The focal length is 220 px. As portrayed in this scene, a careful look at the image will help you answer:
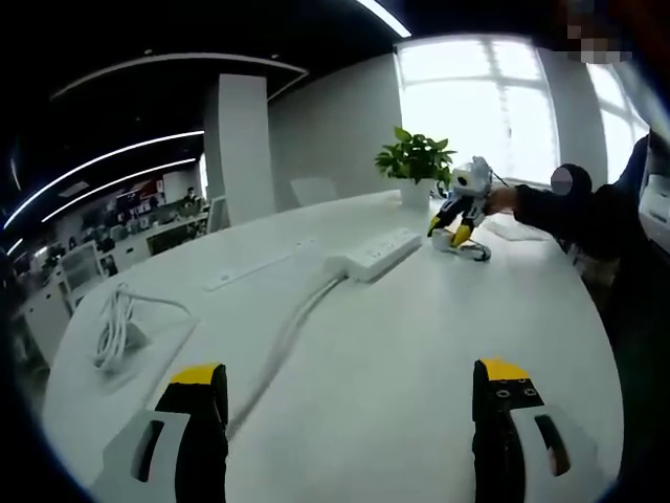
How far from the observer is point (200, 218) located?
205.4 centimetres

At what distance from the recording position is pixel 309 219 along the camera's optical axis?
780mm

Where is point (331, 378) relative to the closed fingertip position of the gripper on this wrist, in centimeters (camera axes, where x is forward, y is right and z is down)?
(3.6, -0.7, 4.3)

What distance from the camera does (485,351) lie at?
0.161 m

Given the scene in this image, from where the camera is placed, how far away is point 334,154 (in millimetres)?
2551

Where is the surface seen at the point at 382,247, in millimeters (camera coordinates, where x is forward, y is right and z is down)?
(356, 63, -24)

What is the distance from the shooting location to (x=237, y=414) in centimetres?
12.2

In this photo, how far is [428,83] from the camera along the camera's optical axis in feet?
5.398

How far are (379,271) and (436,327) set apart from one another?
137 mm

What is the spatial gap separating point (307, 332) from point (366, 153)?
2509 mm

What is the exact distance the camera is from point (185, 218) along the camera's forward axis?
2004mm

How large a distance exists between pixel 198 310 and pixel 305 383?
0.202 meters

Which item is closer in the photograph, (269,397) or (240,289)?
(269,397)

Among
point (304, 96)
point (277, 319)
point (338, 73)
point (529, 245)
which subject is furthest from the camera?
point (304, 96)

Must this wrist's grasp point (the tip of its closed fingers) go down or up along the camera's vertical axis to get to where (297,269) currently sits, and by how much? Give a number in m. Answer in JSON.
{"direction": "up", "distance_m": 0.038}

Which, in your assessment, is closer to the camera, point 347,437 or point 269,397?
point 347,437

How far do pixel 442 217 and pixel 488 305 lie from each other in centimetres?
26.0

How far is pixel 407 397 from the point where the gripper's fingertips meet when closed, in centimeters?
7.0

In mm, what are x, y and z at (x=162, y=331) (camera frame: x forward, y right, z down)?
(201, -230, 88)

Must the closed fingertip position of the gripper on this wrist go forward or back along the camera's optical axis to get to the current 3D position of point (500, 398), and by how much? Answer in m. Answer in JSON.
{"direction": "back", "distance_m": 0.065}

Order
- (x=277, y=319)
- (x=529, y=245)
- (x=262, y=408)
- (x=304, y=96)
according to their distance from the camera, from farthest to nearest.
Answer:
1. (x=304, y=96)
2. (x=529, y=245)
3. (x=277, y=319)
4. (x=262, y=408)

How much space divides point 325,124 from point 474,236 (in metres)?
2.677

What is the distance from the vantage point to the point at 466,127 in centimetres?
166.4

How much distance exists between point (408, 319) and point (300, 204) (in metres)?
1.281

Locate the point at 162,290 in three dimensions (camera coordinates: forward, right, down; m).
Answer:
(0.312, -0.342, 0.053)

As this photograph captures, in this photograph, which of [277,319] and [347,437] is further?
[277,319]

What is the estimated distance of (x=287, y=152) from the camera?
294.4cm
